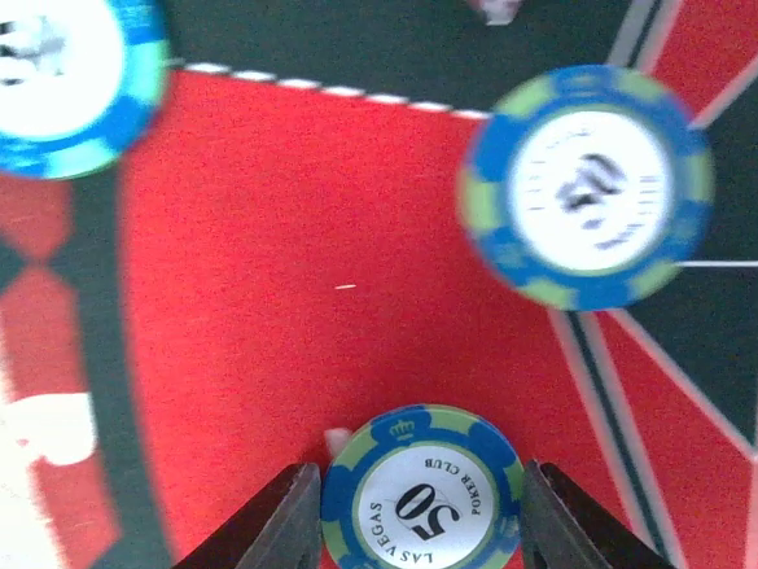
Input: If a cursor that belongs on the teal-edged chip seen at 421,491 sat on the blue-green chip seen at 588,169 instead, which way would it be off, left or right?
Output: right
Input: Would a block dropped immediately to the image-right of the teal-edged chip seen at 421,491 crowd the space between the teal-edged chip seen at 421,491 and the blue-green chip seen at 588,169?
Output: yes
